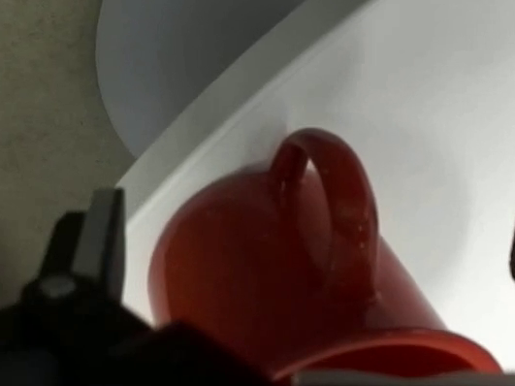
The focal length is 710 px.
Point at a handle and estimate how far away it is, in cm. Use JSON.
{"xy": [309, 144], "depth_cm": 19.7}
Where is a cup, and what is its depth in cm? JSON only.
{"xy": [274, 270], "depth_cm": 19.4}
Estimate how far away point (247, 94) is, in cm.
21.9
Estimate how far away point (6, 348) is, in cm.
10.9
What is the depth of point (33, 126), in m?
1.06
